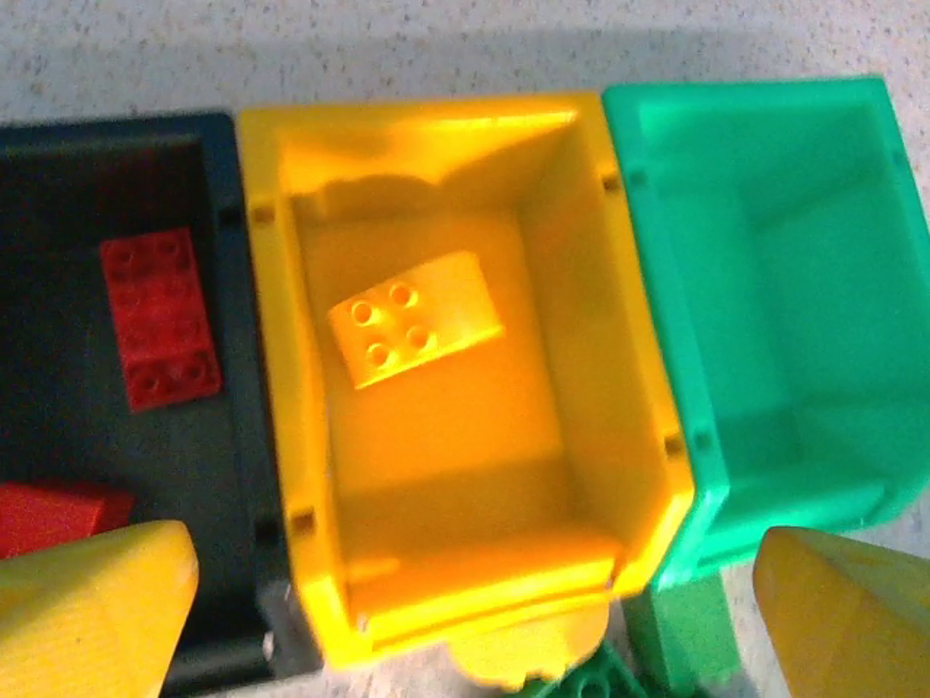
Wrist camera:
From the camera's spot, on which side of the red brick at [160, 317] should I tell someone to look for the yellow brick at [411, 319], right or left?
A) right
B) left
A)

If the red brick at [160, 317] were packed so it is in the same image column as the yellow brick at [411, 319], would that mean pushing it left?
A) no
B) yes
A)

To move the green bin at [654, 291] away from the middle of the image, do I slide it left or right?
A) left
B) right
B)

